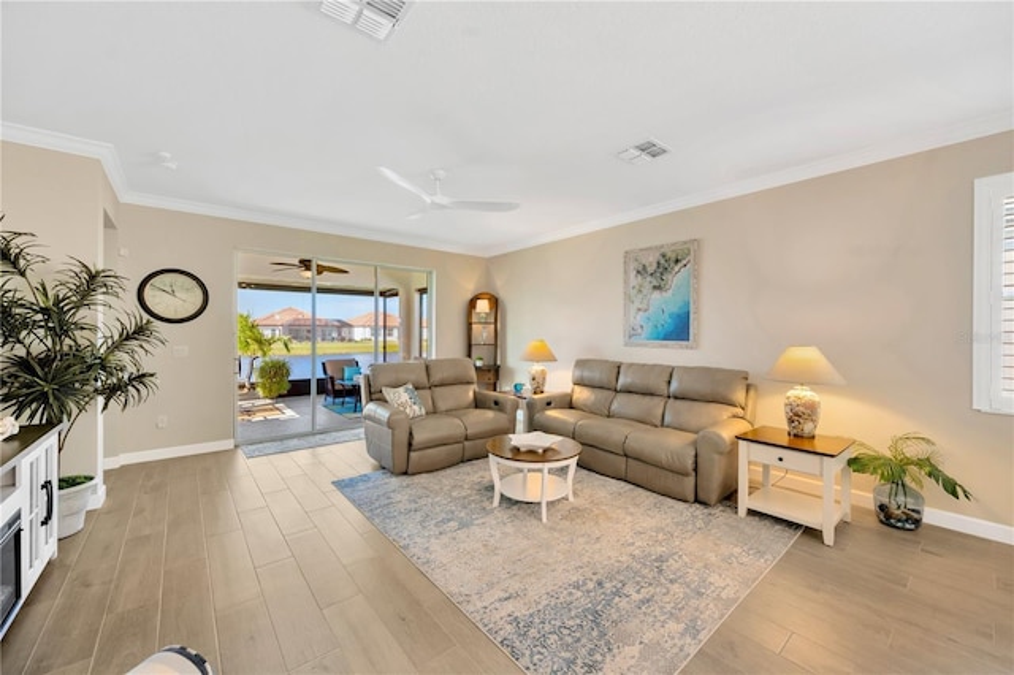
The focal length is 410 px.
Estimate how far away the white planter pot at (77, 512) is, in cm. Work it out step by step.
Opposite edges: (78, 484), (62, 539)
Real size ~ 38.2 cm
Size in pixels = sqrt((78 - 62)**2 + (539 - 484)**2) = 57 px
Distance from the camera = focal length * real size / size in pixels = 410 * 38.2 / 57 = 274.8 cm
